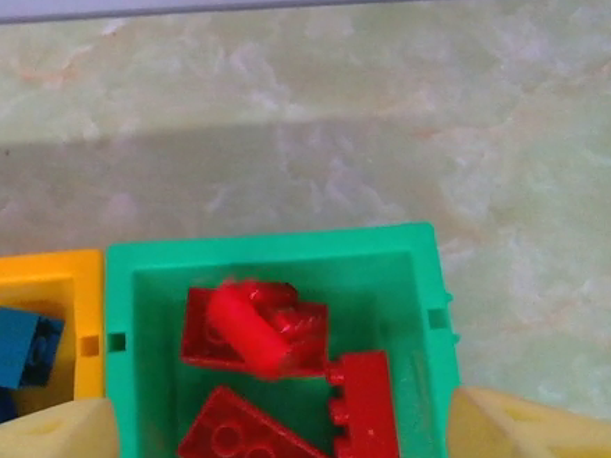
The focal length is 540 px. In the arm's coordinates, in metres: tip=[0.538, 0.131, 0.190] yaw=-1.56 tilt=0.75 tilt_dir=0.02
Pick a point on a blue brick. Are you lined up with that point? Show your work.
Blue brick: pixel (18, 357)
Spot straight below the gripper: (287, 396)
Error right in the image ≈ -0.114 m
Error up in the image ≈ 0.019 m
Image right, in the arm's axes = (cos(yaw), sin(yaw)) = (cos(-1.56), sin(-1.56)) = (0.011, -1.000)
Image up, in the arm's axes = (-sin(yaw), cos(yaw)) = (1.000, 0.011)
Move = error right * image right + error up * image up = -0.114 * (0.011, -1.000) + 0.019 * (1.000, 0.011) = (0.018, 0.114) m
New position = tip + move = (0.538, 0.131) + (0.018, 0.114) = (0.556, 0.245) m
Distance to move = sqrt(0.018^2 + 0.114^2) = 0.115 m
Lined up (within 0.02 m)? 0.115 >= 0.02, so no
